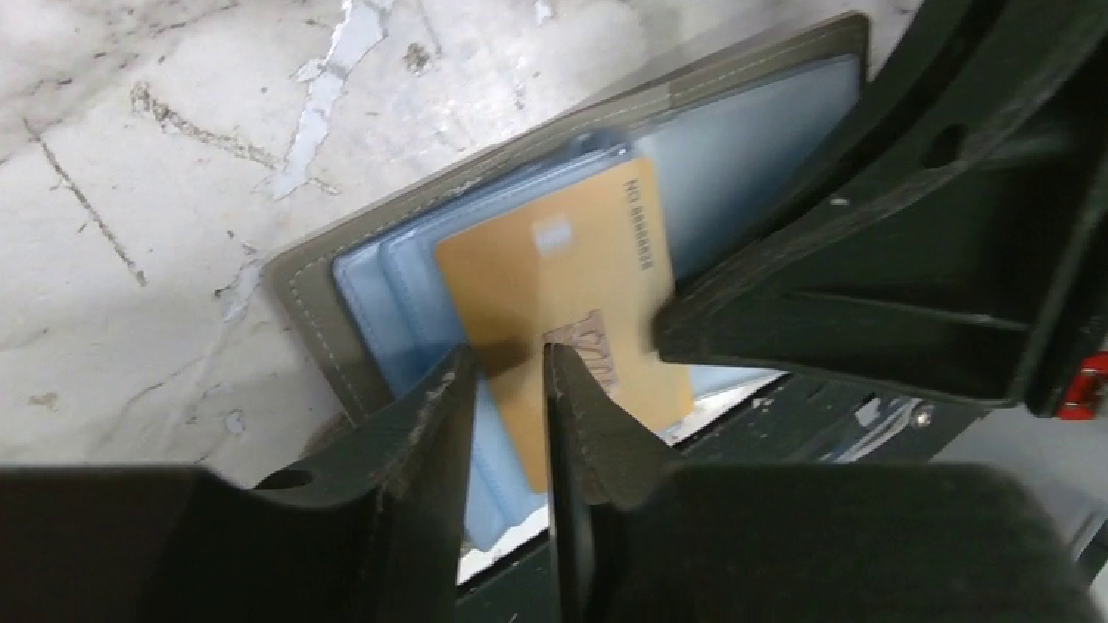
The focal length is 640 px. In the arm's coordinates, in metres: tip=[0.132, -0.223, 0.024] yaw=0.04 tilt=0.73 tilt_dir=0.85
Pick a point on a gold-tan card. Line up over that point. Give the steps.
Gold-tan card: at (556, 270)
Where the gripper would land: (501, 349)
Error right in the picture ≈ 0.014 m
Error up in the picture ≈ 0.018 m
Picture right, in the arm's axes = (cos(yaw), sin(yaw)) = (cos(0.04), sin(0.04)) = (0.999, 0.040)
Picture up, in the arm's axes = (-sin(yaw), cos(yaw)) = (-0.040, 0.999)
Move = error right * picture right + error up * picture up = 0.014 * (0.999, 0.040) + 0.018 * (-0.040, 0.999) = (0.013, 0.019) m
Goal = tip + move = (0.132, -0.223) + (0.013, 0.019) = (0.145, -0.204) m
Distance to move = sqrt(0.013^2 + 0.019^2) = 0.023 m
Lined up to begin with (within 0.02 m)? 0.023 >= 0.02, so no
